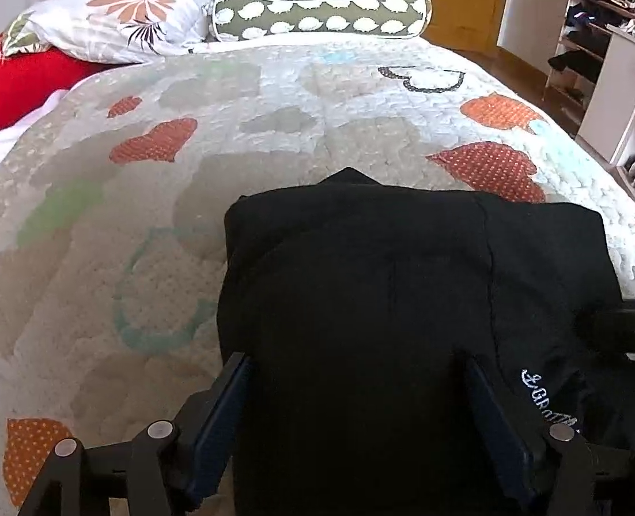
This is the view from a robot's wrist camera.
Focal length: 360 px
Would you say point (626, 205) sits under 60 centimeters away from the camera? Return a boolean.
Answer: true
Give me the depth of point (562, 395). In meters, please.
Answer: 0.103 meters
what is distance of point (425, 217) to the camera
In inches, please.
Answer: 5.3 inches
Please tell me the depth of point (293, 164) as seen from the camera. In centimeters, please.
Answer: 25.9 centimeters
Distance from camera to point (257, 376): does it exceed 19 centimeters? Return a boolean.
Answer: false
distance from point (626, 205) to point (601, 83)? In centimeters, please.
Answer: 143.6 centimeters
